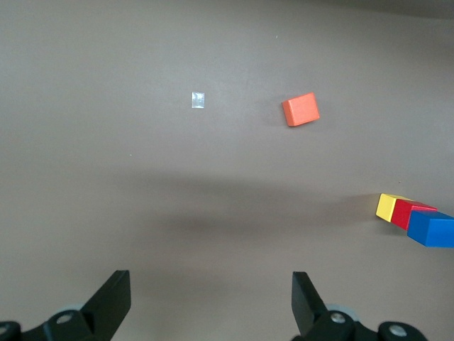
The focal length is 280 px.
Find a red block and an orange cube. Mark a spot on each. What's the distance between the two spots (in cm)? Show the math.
Red block: pixel (404, 207), depth ≈ 50.3 cm
Orange cube: pixel (300, 109), depth ≈ 50.4 cm
Gap across the image ≈ 26.4 cm
Depth gap = 50.4 − 50.3 = 0.1 cm
Total distance = √(gap across the image² + depth gap²) = √(26.4² + 0.1²) = 26.4 cm
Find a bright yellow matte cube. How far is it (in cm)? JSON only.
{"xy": [386, 202], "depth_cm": 55.7}
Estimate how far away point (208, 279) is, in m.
0.60
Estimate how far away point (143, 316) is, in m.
0.61
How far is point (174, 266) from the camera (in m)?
0.59
